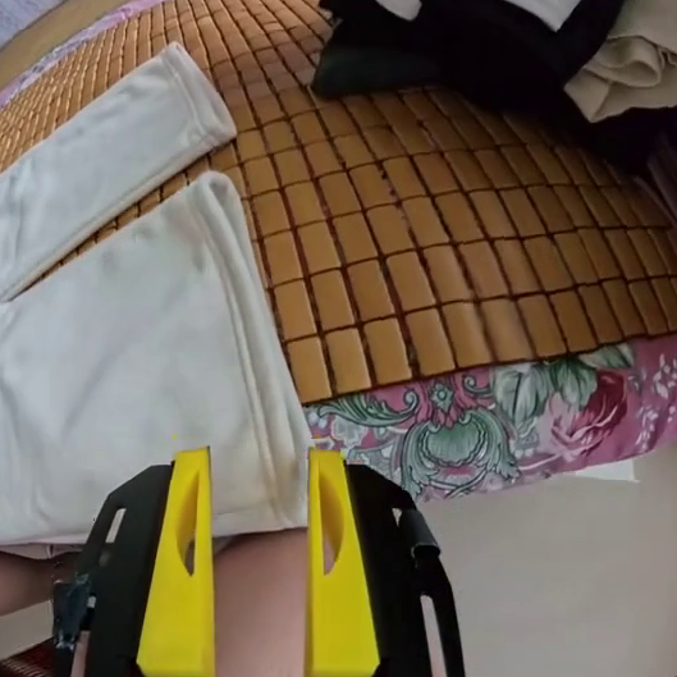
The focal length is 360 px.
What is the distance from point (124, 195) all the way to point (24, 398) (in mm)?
193

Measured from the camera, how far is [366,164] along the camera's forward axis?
0.853 feet

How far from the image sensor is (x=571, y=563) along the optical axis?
1.941 ft

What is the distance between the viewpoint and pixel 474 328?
0.692 feet

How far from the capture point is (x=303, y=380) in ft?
0.685

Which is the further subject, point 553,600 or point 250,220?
point 553,600

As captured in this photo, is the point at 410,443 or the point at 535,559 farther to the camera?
the point at 535,559

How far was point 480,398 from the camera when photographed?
0.667 ft

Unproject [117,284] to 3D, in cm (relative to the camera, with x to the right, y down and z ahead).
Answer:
(-15.5, -4.8, 23.2)

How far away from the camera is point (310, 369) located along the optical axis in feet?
0.692

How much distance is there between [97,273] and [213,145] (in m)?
0.138

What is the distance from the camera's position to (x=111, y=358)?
0.213 m

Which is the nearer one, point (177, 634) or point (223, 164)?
point (177, 634)

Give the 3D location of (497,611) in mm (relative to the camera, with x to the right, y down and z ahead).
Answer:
(367, 517, 575)

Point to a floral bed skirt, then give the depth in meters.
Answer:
[515, 401], 0.201 meters

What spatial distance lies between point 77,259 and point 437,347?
282 mm

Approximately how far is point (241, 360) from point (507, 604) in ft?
2.509

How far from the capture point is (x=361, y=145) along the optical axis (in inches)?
10.49
